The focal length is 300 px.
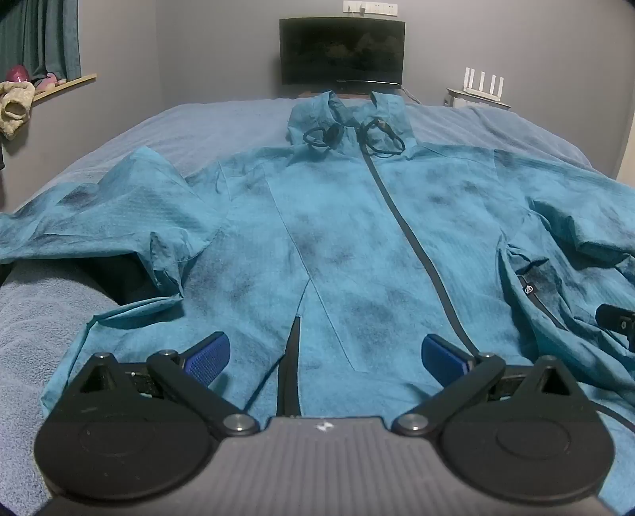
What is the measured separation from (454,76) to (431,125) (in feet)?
4.591

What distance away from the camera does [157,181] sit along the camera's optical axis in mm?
343

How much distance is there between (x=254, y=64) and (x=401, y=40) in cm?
111.2

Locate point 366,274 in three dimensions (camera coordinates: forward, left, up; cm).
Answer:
(34.6, -5.1, -0.9)

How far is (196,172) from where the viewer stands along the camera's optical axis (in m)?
0.496

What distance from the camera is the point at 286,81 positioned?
1744 millimetres

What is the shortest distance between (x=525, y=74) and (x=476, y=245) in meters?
2.160

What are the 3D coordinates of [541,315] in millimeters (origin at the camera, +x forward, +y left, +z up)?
(253, -238, -54)

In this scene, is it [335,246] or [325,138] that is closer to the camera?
[335,246]

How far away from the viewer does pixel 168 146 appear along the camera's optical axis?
627mm

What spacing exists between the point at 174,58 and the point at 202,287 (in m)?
2.637

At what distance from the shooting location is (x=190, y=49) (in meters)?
1.775

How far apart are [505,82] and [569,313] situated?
2.137m

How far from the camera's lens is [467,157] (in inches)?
22.27

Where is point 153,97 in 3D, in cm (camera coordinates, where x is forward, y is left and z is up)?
(196.0, 149.4, 148.8)

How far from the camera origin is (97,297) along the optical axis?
0.227 metres

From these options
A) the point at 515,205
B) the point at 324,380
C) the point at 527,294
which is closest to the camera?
the point at 324,380

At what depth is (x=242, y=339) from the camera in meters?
0.270

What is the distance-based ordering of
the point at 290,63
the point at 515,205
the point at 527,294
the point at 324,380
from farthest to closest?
the point at 290,63, the point at 515,205, the point at 527,294, the point at 324,380

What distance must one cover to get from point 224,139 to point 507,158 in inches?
26.20

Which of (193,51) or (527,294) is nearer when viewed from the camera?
(527,294)

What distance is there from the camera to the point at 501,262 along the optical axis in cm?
34.5

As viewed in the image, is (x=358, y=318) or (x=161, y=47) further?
(x=161, y=47)
